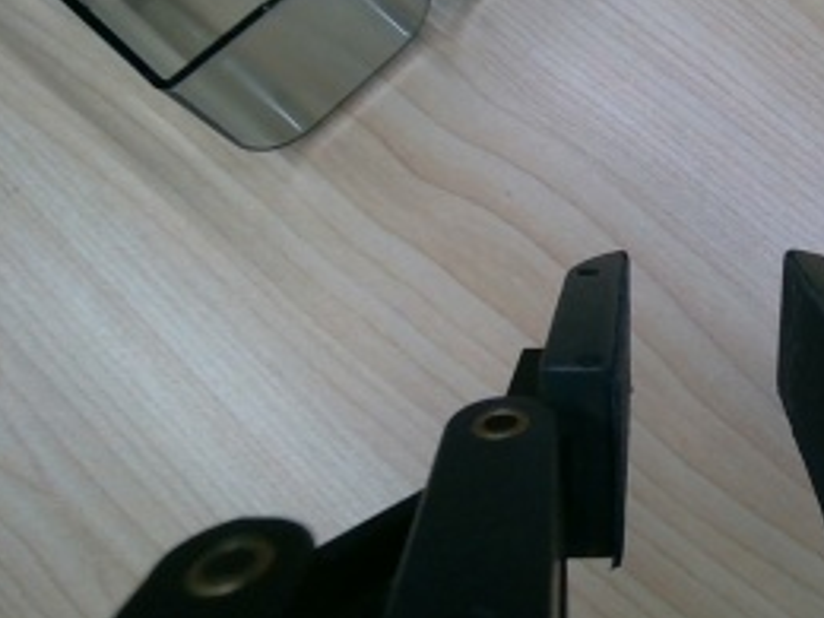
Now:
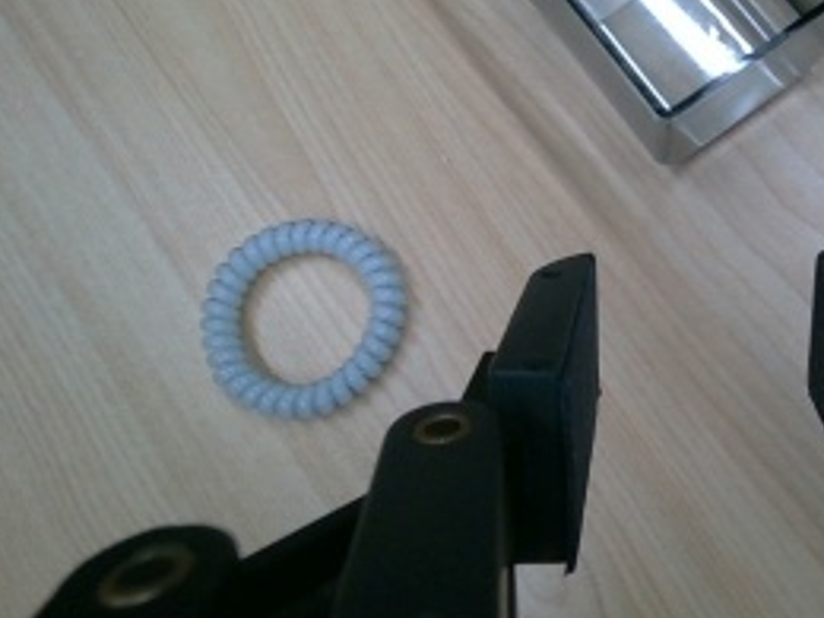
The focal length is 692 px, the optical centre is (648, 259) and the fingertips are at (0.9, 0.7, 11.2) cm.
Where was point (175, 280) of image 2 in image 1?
out of view
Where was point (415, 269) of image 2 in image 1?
out of view
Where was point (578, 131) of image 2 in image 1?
[174, 133]
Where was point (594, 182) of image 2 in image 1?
[197, 186]
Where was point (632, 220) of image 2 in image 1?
[246, 220]
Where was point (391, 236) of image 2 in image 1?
out of view
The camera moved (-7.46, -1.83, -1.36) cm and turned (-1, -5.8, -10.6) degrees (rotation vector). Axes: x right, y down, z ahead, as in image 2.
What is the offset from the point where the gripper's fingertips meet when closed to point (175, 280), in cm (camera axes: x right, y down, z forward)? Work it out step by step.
In image 1: out of view, so can't triangulate
Depth: about 18.6 cm
Right of the camera = (x - centre x) * depth / focal length = (175 - 648) * 18.6 / 692 = -12.7 cm
Down from the camera = (y - centre y) * depth / focal length = (280 - 259) * 18.6 / 692 = 0.6 cm
From the fingertips = (right, down, depth) - fingertips = (-12.7, 0.6, 18.6) - (0.9, 0.7, 11.2) = (-13.6, -0.1, 7.4) cm
Would the fingertips close on that exact spot? no
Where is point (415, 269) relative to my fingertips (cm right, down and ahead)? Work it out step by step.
In image 1: out of view, so can't triangulate
Depth: about 18.8 cm
Right of the camera = (x - centre x) * depth / focal length = (415 - 648) * 18.8 / 692 = -6.3 cm
Down from the camera = (y - centre y) * depth / focal length = (269 - 259) * 18.8 / 692 = 0.3 cm
From the fingertips = (right, down, depth) - fingertips = (-6.3, 0.3, 18.8) - (0.9, 0.7, 11.2) = (-7.2, -0.4, 7.6) cm
Would the fingertips close on that exact spot? no
